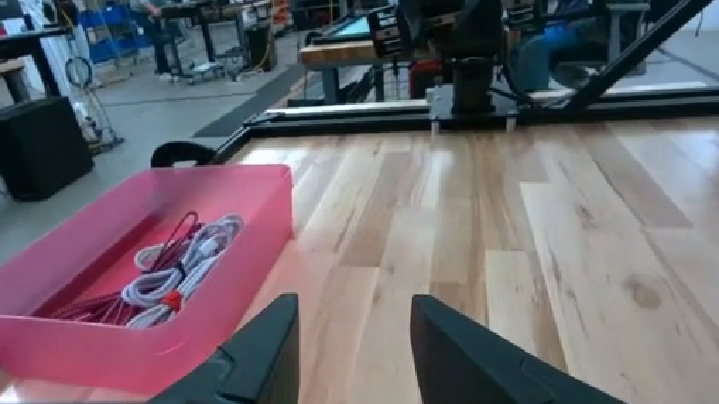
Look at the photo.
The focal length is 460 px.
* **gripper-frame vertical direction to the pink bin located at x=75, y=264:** down
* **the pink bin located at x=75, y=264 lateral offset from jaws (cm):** left 24.4
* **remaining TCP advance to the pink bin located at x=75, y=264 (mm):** 292
